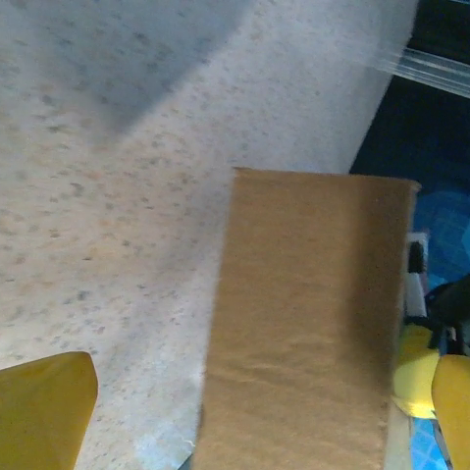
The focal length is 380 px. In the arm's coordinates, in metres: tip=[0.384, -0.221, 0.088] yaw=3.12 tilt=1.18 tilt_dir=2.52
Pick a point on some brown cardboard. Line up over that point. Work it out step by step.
Brown cardboard: at (309, 306)
Spot straight below the gripper: (31, 249)
Error right in the image: about 0.015 m
Error up in the image: about 0.017 m, after correcting for the viewing angle (in raw pixels, the point is below the landing spot)
Image right, in the arm's axes = (cos(yaw), sin(yaw)) = (cos(3.12), sin(3.12)) = (-1.000, 0.022)
Image up, in the arm's axes = (-sin(yaw), cos(yaw)) = (-0.022, -1.000)
Move = error right * image right + error up * image up = 0.015 * (-1.000, 0.022) + 0.017 * (-0.022, -1.000) = (-0.015, -0.017) m
New position = tip + move = (0.384, -0.221) + (-0.015, -0.017) = (0.369, -0.238) m
Length of the move = sqrt((-0.015)^2 + (-0.017)^2) = 0.023 m
Lined up before the move (within 0.02 m)? 0.023 >= 0.02, so no
